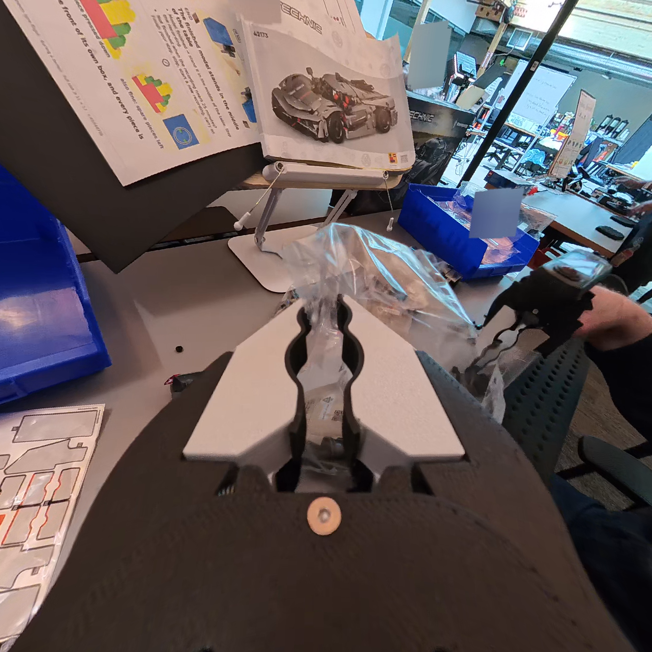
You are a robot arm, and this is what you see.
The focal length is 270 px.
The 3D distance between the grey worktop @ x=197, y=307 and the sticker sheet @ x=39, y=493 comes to 23.8 centimeters.
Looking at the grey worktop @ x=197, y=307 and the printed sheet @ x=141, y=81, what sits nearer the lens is the printed sheet.
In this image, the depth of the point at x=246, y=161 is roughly 33.3 centimeters.
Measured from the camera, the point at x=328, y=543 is 4.6 centimeters away.
